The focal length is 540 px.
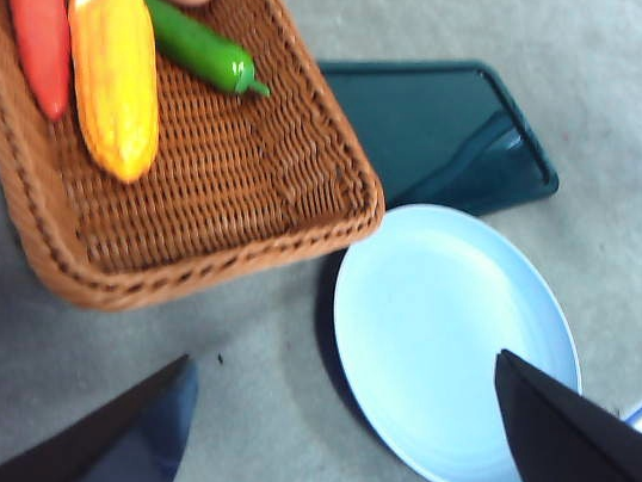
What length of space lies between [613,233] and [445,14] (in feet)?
0.98

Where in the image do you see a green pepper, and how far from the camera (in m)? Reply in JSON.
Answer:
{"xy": [185, 39], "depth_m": 0.367}

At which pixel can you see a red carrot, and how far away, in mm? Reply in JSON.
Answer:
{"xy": [32, 22], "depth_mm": 314}

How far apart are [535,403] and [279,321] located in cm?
25.6

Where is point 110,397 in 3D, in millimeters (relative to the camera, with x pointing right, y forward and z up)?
(-108, 286, -80)

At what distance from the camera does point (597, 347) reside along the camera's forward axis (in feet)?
1.49

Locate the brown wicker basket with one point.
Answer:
(197, 258)

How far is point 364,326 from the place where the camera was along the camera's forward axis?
0.36 metres

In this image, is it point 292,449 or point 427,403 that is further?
point 427,403

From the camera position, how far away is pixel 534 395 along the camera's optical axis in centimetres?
9.7

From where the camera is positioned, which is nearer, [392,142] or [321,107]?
[321,107]

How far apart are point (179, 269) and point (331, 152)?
0.14 meters

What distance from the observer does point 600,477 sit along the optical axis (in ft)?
0.26

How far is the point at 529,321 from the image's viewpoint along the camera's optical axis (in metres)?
0.43

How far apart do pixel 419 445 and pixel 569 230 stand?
0.29 metres

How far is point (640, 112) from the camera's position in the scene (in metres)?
0.69

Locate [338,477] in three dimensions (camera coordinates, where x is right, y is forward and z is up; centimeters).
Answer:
(1.0, 31.3, -13.6)

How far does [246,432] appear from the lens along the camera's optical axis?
0.998 feet

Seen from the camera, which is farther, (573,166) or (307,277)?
(573,166)

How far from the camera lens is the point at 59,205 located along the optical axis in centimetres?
28.1

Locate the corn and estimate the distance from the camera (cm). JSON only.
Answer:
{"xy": [116, 75], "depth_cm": 30.4}
